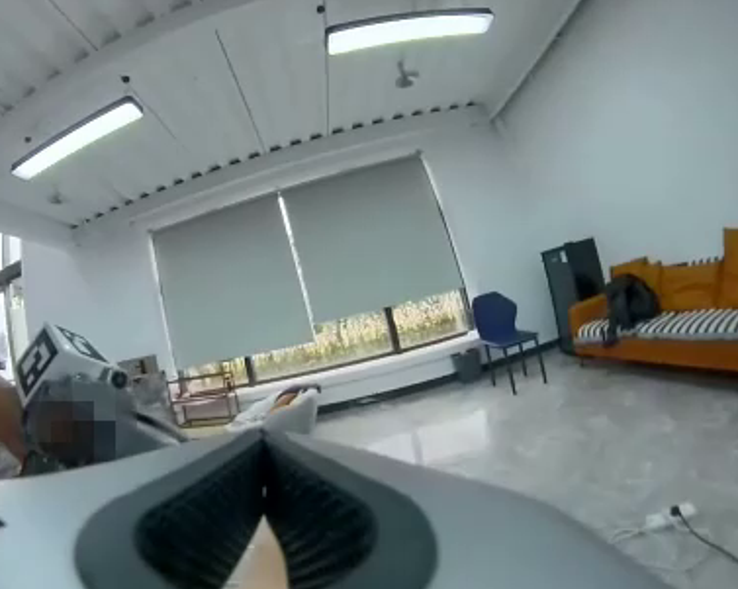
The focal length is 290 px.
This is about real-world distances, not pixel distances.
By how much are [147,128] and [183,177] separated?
961mm

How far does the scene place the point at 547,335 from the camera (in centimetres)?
347.7

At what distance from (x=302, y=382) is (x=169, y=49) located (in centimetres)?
316.8

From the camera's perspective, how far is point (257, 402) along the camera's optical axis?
118.75 inches

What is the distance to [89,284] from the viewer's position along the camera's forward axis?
268.5 cm

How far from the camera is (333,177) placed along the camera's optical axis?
11.053ft

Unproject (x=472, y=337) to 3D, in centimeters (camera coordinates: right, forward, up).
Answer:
(115.3, 333.5, -46.7)

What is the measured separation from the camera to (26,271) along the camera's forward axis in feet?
8.017

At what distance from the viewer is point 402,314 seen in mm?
3457

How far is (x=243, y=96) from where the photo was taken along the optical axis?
2029 millimetres

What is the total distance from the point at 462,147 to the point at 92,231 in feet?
15.827

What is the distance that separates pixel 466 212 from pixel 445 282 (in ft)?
2.814

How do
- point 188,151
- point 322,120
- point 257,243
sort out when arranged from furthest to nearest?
1. point 257,243
2. point 322,120
3. point 188,151

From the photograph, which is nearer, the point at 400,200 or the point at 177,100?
the point at 177,100

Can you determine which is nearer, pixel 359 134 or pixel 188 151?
pixel 188 151

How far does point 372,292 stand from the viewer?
3368 millimetres

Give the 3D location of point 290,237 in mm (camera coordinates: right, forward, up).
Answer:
(-876, 3259, 658)

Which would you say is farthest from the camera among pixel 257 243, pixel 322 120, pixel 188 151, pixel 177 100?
pixel 257 243

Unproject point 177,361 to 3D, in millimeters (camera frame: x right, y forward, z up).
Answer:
(-2259, 2988, -837)

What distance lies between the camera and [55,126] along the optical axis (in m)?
1.216

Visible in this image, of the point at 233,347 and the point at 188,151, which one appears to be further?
the point at 233,347

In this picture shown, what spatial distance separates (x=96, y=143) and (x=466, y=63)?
3.540 meters

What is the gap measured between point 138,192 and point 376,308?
3.129m
